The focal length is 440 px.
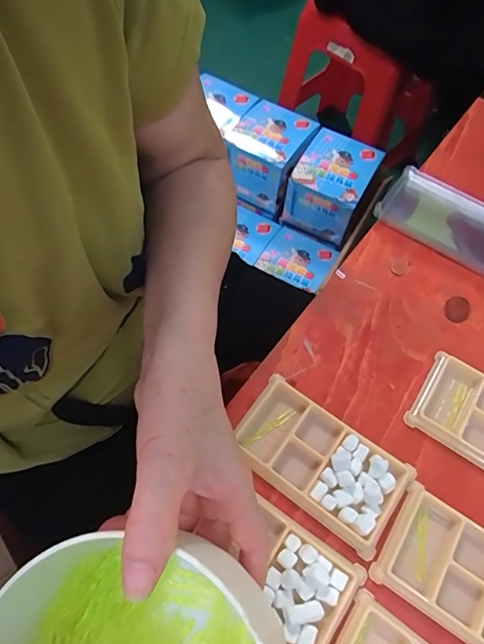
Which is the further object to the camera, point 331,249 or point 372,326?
point 331,249

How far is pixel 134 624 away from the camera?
24.9 cm

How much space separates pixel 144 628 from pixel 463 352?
332mm

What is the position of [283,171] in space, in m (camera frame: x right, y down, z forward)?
(0.083, -0.300, 0.879)

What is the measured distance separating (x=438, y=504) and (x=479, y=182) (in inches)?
14.82

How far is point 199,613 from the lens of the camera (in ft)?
0.81

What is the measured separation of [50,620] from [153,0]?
349 mm

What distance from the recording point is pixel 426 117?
1.22 metres

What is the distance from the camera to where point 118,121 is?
26.0 centimetres

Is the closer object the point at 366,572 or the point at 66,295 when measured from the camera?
the point at 66,295

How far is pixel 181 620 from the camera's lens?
248 mm

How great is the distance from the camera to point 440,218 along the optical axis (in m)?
0.50

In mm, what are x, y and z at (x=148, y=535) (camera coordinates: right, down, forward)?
(-41, 94, 192)

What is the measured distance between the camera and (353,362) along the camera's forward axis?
395 mm

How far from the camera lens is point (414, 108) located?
126.5 cm

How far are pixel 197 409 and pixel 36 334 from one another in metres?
0.13

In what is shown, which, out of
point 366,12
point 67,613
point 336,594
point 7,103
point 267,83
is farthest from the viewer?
point 267,83

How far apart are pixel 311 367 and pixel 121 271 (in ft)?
0.61

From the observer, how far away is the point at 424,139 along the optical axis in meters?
1.27

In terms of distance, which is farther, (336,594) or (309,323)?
(309,323)

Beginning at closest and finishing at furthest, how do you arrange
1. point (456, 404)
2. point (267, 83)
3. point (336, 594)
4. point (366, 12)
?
1. point (336, 594)
2. point (456, 404)
3. point (366, 12)
4. point (267, 83)

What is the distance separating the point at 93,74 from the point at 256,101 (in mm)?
838

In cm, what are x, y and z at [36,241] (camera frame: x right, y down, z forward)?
(-11.0, -4.3, 23.7)
